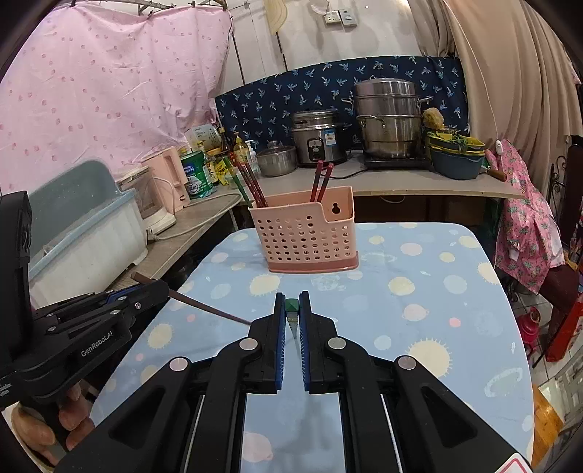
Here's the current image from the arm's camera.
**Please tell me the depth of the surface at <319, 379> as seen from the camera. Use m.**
0.063 meters

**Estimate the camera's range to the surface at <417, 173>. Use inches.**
29.1 inches

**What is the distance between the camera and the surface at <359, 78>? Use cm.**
88.9 centimeters

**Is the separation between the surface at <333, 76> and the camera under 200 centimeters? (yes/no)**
yes

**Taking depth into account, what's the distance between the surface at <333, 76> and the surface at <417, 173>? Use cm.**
67.9 centimeters

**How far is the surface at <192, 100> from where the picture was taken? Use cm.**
95.9 centimeters

